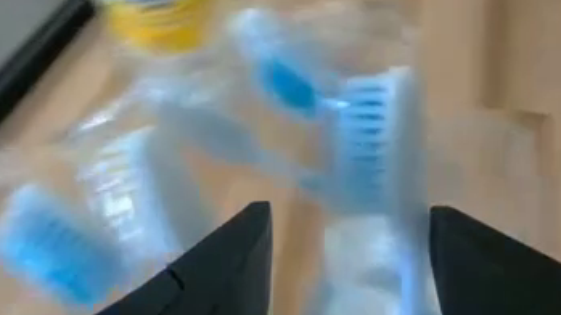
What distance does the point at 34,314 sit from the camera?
0.935 ft

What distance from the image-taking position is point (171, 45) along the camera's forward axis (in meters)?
0.373

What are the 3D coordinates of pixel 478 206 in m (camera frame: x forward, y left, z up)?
(0.282, -0.108, -0.027)

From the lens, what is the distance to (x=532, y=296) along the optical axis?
6.7 cm

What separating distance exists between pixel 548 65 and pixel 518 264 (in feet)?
1.050

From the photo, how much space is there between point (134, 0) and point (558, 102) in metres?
0.284

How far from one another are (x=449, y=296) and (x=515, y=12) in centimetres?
36.0

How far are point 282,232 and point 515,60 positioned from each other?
0.683 feet

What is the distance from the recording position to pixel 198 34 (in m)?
0.374

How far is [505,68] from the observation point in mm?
351

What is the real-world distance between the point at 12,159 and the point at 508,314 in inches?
14.55

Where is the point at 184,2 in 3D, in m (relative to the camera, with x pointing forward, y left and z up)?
(0.352, 0.065, 0.105)

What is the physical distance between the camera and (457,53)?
1.204ft

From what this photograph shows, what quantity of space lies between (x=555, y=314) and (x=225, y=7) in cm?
35.6

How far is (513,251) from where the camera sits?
0.264ft

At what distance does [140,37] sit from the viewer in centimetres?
36.8

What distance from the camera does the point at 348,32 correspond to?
15.49 inches

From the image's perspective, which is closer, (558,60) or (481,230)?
(481,230)

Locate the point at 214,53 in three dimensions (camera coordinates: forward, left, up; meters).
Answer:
(0.387, 0.048, 0.077)
